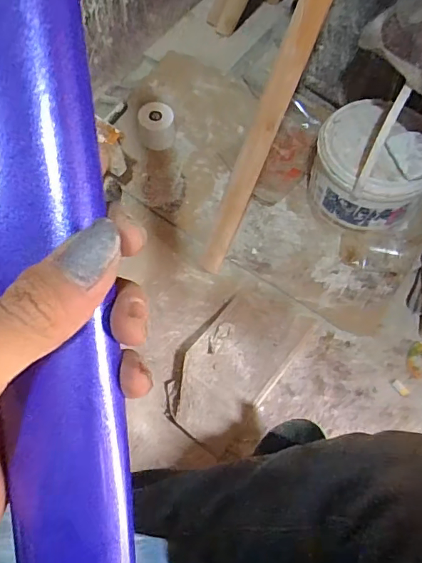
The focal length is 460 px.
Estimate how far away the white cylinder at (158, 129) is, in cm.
81.0
